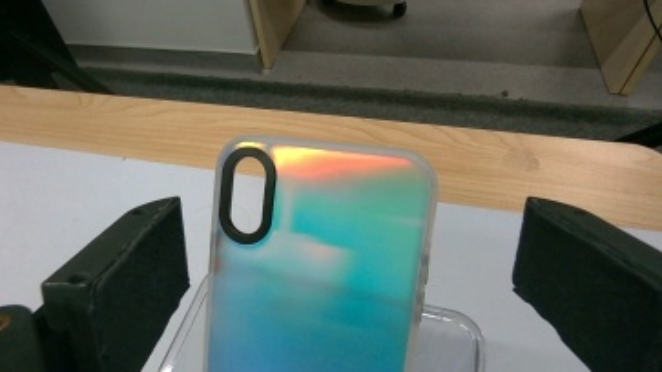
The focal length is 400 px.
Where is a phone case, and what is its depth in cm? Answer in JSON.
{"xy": [316, 278], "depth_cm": 12.9}
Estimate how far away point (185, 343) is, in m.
0.206
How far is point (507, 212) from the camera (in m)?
0.242
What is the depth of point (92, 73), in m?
1.586
